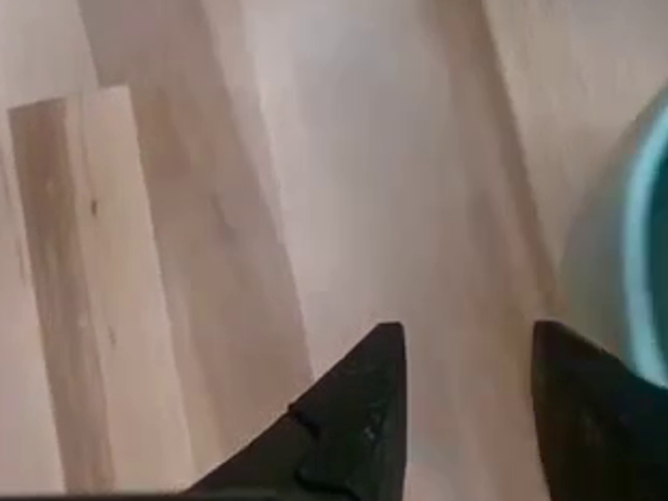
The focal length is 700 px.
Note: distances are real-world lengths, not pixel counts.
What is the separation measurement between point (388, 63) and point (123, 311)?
0.123 meters

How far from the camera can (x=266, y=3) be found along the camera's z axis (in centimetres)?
24.4

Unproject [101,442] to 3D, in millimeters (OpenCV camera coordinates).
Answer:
(-76, 63, 241)

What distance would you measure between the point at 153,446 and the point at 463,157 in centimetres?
14.1

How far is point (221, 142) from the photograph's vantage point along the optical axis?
0.797ft

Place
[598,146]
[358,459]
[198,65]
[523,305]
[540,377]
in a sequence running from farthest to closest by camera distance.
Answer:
[198,65] > [523,305] > [598,146] > [540,377] > [358,459]

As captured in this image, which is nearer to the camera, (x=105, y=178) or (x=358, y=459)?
(x=358, y=459)

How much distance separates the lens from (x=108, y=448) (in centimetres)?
24.0

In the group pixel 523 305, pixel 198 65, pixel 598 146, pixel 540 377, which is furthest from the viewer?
pixel 198 65

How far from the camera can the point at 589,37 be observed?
7.23 inches

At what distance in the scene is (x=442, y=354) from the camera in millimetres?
227

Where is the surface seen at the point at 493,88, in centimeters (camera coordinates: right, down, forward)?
(5.5, -5.5, 23.1)

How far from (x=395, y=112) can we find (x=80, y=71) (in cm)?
11.2

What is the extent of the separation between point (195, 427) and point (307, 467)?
0.183m

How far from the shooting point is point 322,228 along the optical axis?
0.773ft

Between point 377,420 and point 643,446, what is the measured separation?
1.04 inches

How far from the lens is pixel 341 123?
23.7 cm

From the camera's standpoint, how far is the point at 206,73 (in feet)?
0.805

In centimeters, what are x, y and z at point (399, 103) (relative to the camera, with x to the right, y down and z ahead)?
(2.3, -5.0, 23.5)

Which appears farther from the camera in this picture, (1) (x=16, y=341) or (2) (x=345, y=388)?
(1) (x=16, y=341)

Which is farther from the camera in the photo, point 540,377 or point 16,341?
point 16,341

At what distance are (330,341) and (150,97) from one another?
0.105 m

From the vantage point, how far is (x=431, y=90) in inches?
9.21
